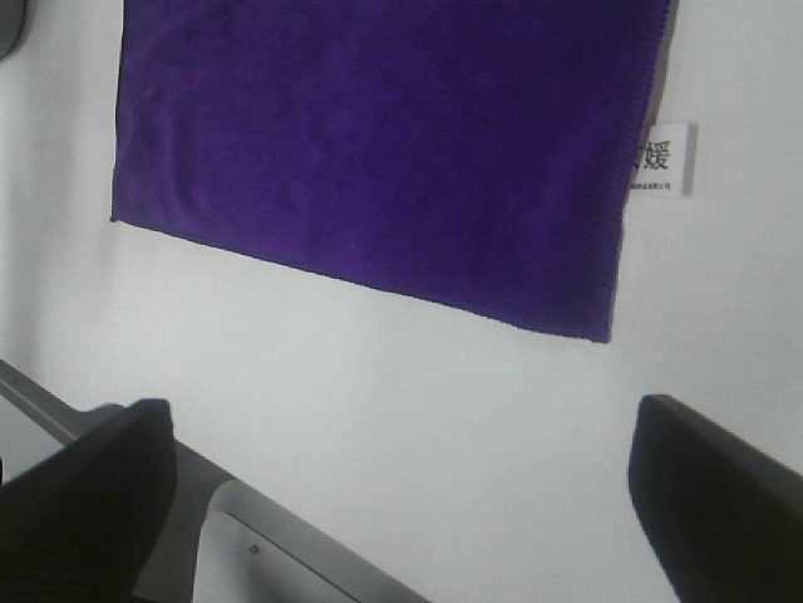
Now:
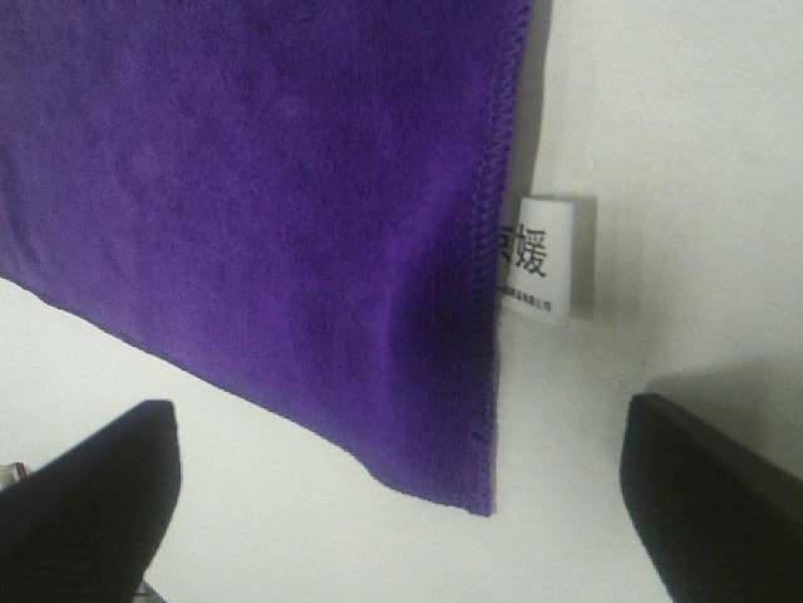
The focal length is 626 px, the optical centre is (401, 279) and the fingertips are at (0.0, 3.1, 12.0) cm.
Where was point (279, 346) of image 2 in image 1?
[443, 246]
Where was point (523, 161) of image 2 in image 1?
[653, 105]
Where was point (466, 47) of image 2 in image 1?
[622, 38]
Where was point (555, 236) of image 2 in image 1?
[675, 144]
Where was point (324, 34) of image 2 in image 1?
[516, 33]
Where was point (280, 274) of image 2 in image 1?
[453, 193]
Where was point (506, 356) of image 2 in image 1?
[629, 230]
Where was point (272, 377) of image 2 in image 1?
[432, 271]
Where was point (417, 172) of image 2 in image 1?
[578, 114]
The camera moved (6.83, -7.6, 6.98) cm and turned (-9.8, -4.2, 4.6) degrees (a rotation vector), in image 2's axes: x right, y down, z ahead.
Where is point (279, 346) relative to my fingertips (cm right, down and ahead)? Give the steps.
Same point in image 1: (443, 246)
Lens distortion: small
Without the rotation = (443, 246) rotated by (9.8, 4.2, -4.6) degrees = (484, 131)
Shift in y = 131 - 346 = -215 px
Pixels from centre = 131 - 279 = -148 px
Depth = (focal length × move down - pixels from centre × move ahead) / shift = (626 × (-7.6) - (-148) × 6.98) / (-215) = (-4757.6 - (-1033.04)) / (-215) = -3724.56 / (-215) = 17.3 cm
Right of the camera = (x - centre x) × depth / focal length = (279 - 401) × 17.3 / 626 = -3.4 cm
Down from the camera = (y - centre y) × depth / focal length = (346 - 279) × 17.3 / 626 = 1.9 cm
From the fingertips = (right, down, depth) - fingertips = (-3.4, 1.9, 17.3) - (0.0, 3.1, 12.0) = (-3.4, -1.2, 5.3) cm
If I closed now, would that point be between the fingertips? no
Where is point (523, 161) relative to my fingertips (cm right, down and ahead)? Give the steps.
Same point in image 1: (653, 105)
Lens distortion: small
Without the rotation = (653, 105) rotated by (9.8, 4.2, -4.6) degrees = (707, -50)
Shift in y = -50 - 161 = -211 px
Pixels from centre = -50 - 279 = -329 px
Depth = (focal length × move down - pixels from centre × move ahead) / shift = (626 × (-7.6) - (-329) × 6.98) / (-211) = (-4757.6 - (-2296.42)) / (-211) = -2461.18 / (-211) = 11.7 cm
Right of the camera = (x - centre x) × depth / focal length = (523 - 401) × 11.7 / 626 = 2.3 cm
Down from the camera = (y - centre y) × depth / focal length = (161 - 279) × 11.7 / 626 = -2.2 cm
From the fingertips = (right, down, depth) - fingertips = (2.3, -2.2, 11.7) - (0.0, 3.1, 12.0) = (2.3, -5.3, -0.3) cm
If I closed now, would that point be between the fingertips? no
